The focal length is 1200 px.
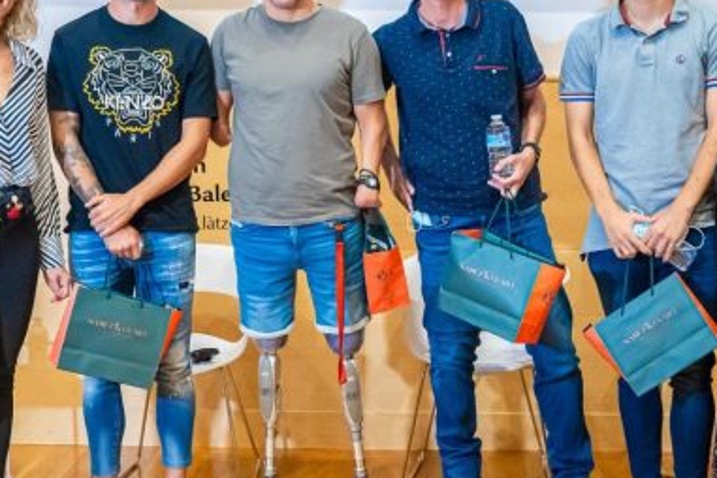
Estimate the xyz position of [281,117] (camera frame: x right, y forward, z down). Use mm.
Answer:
(-206, 3193, -325)

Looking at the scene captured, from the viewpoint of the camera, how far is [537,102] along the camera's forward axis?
3.33 m

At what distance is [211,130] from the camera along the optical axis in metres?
3.34

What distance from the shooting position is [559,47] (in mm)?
4023

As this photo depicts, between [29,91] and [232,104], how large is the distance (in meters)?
0.56

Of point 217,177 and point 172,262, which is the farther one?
point 217,177

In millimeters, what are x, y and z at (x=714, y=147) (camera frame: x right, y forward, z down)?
(914, 3048, -235)

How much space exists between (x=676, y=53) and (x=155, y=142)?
55.0 inches

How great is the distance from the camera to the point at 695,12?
308 cm

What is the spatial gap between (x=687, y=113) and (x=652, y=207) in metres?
0.26

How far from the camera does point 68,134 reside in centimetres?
324

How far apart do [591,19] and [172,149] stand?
119cm

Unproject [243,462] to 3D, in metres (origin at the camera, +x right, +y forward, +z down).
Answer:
(-0.39, 4.11, 0.76)

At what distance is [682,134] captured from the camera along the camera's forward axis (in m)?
3.08

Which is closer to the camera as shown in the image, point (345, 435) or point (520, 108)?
point (520, 108)

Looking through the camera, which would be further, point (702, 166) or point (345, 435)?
point (345, 435)

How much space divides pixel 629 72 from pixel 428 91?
21.1 inches

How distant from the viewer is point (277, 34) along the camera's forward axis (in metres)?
3.23

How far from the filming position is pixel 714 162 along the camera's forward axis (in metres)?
3.05

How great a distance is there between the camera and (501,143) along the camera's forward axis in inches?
125

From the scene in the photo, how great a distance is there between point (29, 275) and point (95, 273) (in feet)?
0.81
